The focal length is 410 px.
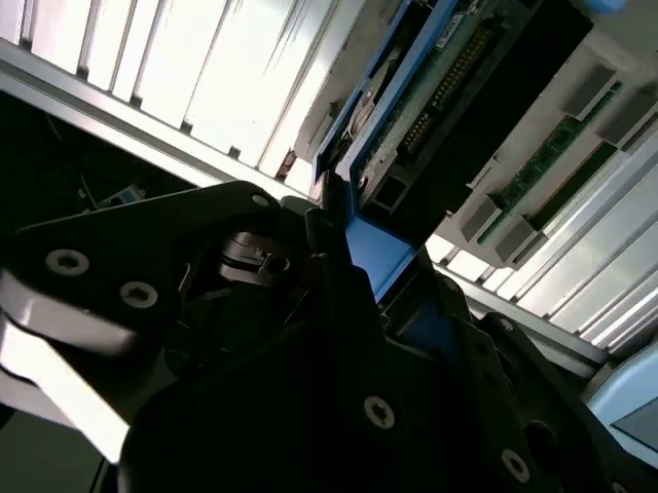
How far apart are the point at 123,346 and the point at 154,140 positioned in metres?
0.28

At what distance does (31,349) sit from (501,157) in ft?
0.99

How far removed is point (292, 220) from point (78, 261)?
60 millimetres

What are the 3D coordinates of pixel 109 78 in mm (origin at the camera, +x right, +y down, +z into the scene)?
(-157, -120, 290)

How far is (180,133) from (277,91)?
0.08 m

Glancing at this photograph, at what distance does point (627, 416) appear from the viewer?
0.39m

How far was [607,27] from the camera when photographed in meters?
0.26

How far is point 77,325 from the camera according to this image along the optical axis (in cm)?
6.3

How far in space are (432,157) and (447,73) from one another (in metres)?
0.02

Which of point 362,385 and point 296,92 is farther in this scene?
point 296,92

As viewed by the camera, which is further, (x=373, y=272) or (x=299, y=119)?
(x=299, y=119)

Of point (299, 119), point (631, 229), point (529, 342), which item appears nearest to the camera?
point (529, 342)

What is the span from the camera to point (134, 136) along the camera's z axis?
0.31 m

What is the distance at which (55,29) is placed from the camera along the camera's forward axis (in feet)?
0.90

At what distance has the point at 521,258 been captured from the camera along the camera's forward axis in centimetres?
31.8

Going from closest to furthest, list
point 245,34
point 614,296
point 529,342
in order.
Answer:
1. point 529,342
2. point 245,34
3. point 614,296

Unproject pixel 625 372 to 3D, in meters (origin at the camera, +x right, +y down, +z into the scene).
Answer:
(0.273, 0.117, 0.369)

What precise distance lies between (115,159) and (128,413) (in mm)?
1295

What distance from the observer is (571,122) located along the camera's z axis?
0.901 feet

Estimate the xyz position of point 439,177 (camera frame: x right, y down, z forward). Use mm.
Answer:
(33, -20, 118)

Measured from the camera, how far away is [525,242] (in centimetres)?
31.0

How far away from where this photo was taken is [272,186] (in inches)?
12.85
